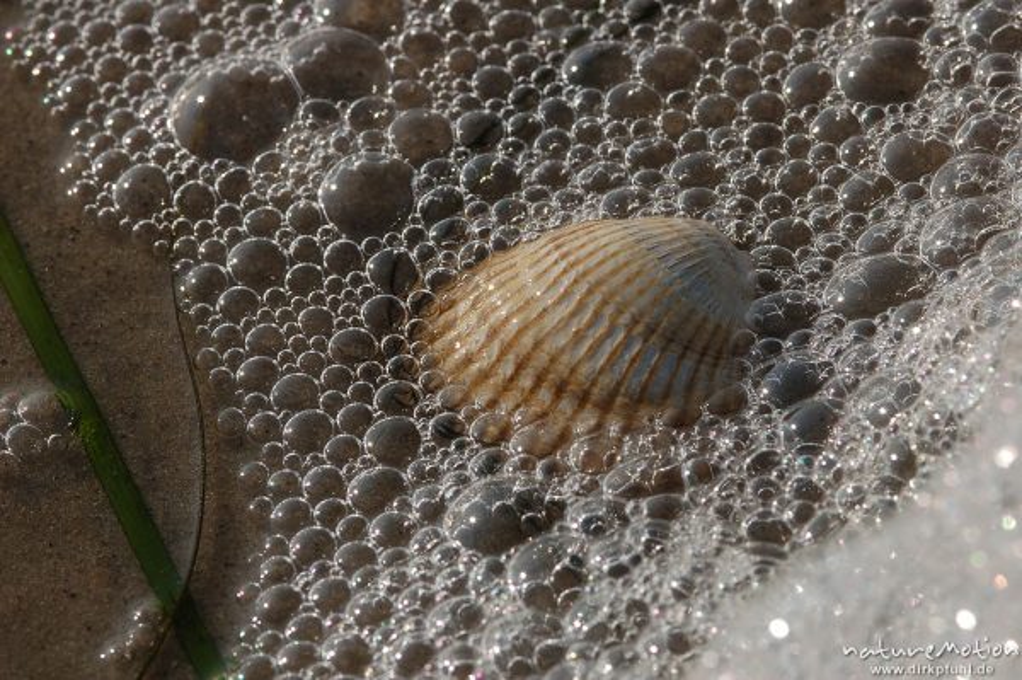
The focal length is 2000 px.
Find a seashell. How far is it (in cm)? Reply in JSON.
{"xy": [597, 328], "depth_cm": 22.3}
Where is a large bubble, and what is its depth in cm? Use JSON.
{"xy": [234, 109], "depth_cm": 25.0}
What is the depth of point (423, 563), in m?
0.22
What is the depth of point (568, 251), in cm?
22.8
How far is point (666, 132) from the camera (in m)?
0.25
